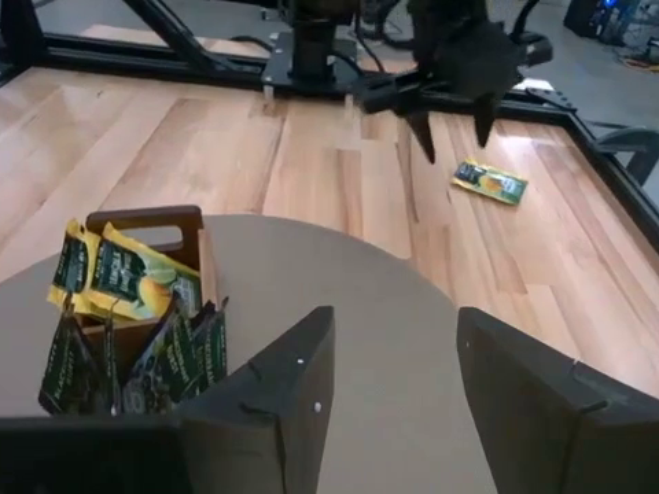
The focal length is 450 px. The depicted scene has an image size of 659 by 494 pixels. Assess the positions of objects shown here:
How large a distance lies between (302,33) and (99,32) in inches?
12.84

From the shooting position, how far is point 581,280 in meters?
0.376

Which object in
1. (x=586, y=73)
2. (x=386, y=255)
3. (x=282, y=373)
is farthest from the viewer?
(x=586, y=73)

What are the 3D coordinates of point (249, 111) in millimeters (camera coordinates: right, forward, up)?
(-98, 558, 167)

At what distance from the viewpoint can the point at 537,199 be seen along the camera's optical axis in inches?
18.37

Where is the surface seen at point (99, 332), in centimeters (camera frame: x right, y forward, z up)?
(-11.2, 22.4, -4.2)

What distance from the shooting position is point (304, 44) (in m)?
0.570

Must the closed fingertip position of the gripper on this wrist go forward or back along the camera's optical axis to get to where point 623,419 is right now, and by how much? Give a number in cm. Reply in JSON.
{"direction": "back", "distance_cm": 5.4}

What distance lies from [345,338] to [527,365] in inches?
9.64

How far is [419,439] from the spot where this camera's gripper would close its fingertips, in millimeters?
183

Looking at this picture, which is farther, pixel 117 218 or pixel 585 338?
pixel 585 338

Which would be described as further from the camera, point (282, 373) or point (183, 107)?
point (183, 107)

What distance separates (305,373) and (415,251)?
328 millimetres

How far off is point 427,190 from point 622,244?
7.90 inches

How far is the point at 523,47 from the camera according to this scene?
1.106ft

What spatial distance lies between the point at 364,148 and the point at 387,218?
0.424 ft

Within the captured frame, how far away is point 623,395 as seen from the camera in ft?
0.200

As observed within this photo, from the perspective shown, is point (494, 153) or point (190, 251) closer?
point (190, 251)

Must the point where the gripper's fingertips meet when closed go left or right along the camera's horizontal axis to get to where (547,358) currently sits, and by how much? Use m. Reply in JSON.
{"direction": "right", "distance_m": 0.019}

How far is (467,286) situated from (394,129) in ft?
0.878

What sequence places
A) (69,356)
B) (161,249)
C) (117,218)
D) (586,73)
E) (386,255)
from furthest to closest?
(586,73), (386,255), (161,249), (117,218), (69,356)

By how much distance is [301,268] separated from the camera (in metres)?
0.359

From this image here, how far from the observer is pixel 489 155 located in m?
0.530

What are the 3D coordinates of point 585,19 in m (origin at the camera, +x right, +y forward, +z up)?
(2.445, 4.056, 2.168)

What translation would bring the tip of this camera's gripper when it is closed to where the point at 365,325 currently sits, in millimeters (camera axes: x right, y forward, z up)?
(9, 212, -38)

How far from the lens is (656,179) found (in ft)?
7.365

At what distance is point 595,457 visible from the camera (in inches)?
2.14
